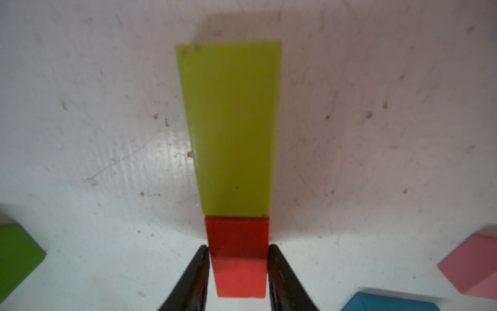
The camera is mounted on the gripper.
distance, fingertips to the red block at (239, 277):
1.3 cm.
